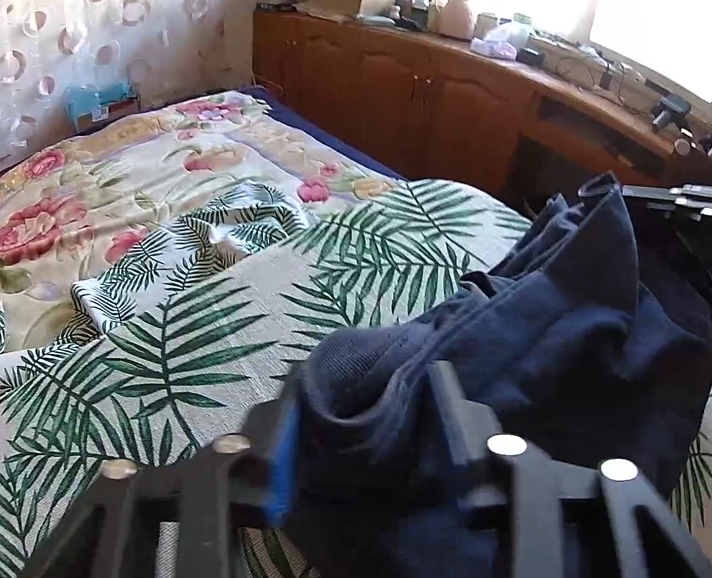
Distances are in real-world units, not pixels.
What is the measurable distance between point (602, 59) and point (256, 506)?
152.0 cm

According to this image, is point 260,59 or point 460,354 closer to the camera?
point 460,354

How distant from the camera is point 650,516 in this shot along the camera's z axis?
4.8cm

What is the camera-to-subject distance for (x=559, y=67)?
3.547 ft

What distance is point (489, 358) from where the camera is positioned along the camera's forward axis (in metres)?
0.138

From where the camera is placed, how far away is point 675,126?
814mm

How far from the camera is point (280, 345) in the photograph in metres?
0.188

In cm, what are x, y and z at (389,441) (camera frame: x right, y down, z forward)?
(1.0, 4.6, 10.9)

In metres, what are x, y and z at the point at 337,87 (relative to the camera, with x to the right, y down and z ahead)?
(-0.084, -0.831, 1.442)

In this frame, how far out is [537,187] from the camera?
1211 millimetres

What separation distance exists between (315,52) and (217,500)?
1.719 metres

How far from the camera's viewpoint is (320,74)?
1.468 m

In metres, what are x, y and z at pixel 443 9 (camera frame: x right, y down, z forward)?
(0.335, -1.094, 1.190)

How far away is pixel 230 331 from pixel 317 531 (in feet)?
0.354

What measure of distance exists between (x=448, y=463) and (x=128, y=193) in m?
0.842

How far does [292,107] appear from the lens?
168.8 centimetres

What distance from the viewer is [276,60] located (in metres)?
1.592

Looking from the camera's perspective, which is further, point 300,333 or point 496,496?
point 300,333

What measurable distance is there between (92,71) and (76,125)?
0.276 metres

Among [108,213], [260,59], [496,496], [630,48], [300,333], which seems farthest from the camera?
[260,59]

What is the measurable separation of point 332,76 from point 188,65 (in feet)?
2.343

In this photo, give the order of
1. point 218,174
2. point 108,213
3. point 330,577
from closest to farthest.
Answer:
point 330,577 < point 108,213 < point 218,174

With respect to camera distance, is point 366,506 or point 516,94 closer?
point 366,506
